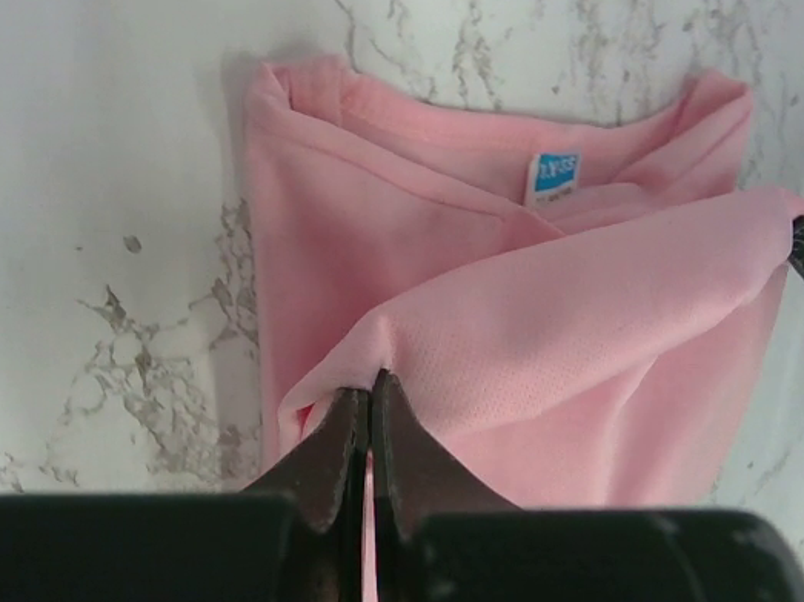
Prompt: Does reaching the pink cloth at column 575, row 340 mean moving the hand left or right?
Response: Right!

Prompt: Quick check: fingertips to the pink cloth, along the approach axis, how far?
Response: Roughly 1.8 centimeters ahead of the tips.

